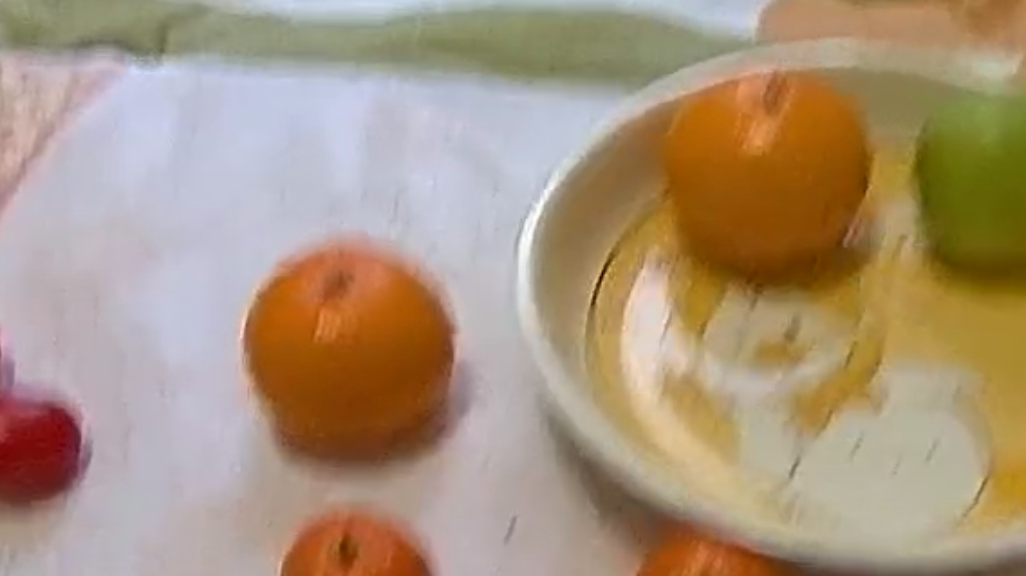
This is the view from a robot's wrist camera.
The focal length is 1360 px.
i want the green apple at (x=994, y=168) where the orange at (x=763, y=161) is. how far left/right, up/down and forward/back in camera terms? 0.066 meters to the left, 0.001 meters up, 0.004 meters forward
Is the orange at (x=763, y=161) narrow enough to fit between fingers with a 0.11 meters opening? (Y/N) Y
Given the plate at (x=895, y=414), is the orange at (x=763, y=161) down or up from it in the picture? Up
Would moving the plate at (x=895, y=414) left or right bring it to the horizontal centre of the image? Left
